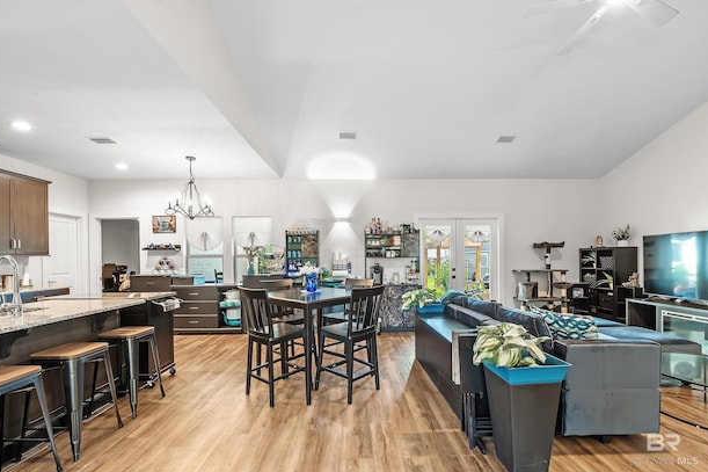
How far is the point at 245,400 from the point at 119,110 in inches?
118

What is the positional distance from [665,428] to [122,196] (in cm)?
784

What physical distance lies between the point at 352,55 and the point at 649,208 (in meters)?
5.32

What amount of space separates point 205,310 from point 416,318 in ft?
11.7

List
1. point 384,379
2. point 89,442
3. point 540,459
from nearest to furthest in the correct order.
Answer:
point 540,459, point 89,442, point 384,379

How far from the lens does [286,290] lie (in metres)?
4.37

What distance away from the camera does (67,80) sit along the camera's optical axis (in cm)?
293

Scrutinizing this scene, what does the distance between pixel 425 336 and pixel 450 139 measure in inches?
124

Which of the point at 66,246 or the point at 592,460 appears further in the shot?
the point at 66,246

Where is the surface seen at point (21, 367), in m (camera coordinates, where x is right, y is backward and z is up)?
(-1.98, -2.16, -0.78)

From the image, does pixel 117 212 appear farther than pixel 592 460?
Yes

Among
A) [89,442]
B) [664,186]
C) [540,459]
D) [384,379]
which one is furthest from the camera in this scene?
[664,186]

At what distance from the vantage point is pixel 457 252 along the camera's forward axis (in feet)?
22.4

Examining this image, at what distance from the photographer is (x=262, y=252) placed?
6558 millimetres

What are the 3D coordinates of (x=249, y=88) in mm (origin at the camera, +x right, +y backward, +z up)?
(-1190, -4163, 1678)

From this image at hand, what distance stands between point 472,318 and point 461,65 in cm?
277

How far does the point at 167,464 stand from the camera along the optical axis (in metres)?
2.34

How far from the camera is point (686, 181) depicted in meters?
5.16

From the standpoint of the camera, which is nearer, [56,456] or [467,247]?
[56,456]

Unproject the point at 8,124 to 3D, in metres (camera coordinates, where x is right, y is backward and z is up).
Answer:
(-3.64, -3.85, 1.17)

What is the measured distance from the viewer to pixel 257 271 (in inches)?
254

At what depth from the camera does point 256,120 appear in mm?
4755

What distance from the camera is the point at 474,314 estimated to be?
335 cm
